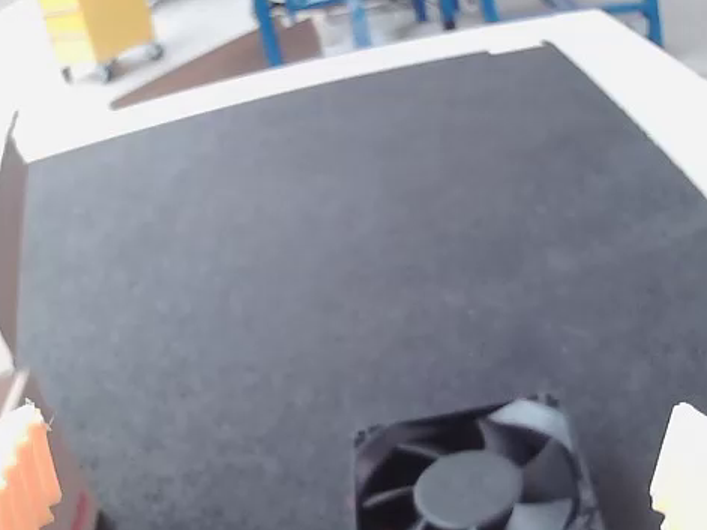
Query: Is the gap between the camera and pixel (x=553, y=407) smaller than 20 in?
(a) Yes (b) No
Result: a
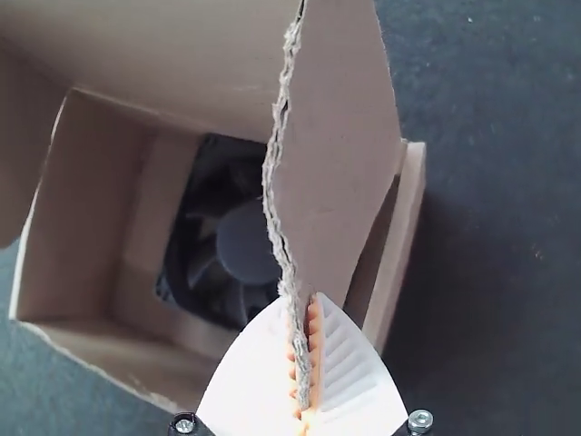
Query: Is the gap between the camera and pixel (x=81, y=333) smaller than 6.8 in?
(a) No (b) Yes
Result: a
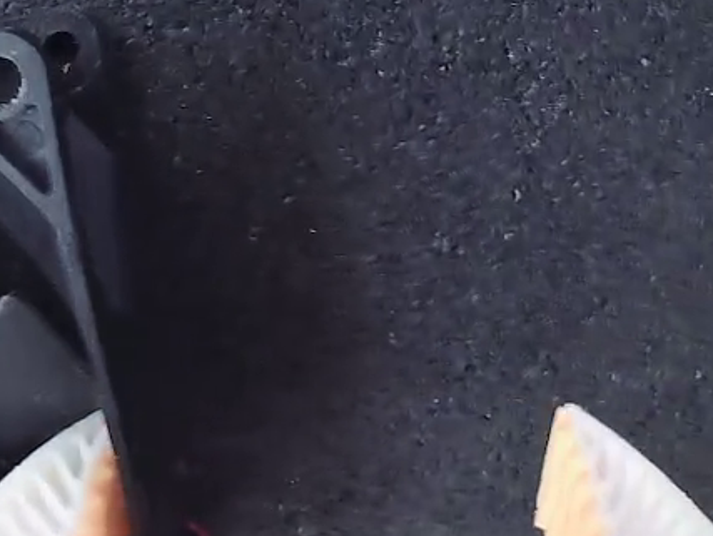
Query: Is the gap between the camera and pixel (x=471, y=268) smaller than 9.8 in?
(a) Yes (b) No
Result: a
